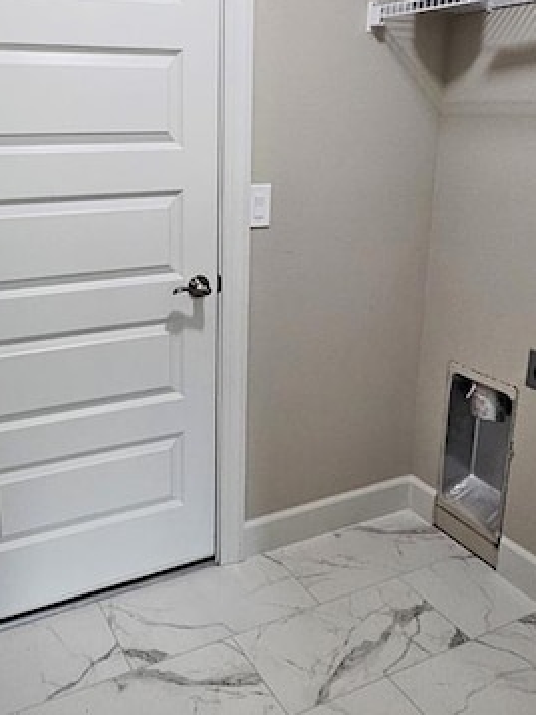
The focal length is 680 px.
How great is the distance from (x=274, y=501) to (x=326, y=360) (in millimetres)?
504

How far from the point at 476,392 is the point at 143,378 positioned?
109 centimetres

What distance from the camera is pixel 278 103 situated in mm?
1908

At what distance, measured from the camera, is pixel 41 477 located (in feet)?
6.18

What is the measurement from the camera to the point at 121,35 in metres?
1.62

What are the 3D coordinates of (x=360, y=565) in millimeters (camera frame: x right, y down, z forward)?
(282, 663, 2349)

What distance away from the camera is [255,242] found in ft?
6.58

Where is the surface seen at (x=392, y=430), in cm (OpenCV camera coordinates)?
(43, 24, 255)

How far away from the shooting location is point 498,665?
1982 mm

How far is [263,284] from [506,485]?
38.7 inches

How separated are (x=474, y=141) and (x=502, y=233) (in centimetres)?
30

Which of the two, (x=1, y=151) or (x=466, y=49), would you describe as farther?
(x=466, y=49)

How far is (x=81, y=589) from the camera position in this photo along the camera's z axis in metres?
2.07

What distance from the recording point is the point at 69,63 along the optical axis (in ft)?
5.17

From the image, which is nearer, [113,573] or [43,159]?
[43,159]

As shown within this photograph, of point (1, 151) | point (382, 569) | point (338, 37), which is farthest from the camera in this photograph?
point (382, 569)

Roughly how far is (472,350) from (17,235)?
1.47 meters

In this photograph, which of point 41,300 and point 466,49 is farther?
point 466,49

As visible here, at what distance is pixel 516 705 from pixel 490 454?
78cm

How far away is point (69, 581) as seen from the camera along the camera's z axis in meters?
2.03

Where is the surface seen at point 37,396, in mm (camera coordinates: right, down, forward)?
(-636, 98, 1803)

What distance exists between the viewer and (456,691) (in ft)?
6.18

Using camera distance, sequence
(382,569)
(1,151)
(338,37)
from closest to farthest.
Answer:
(1,151)
(338,37)
(382,569)
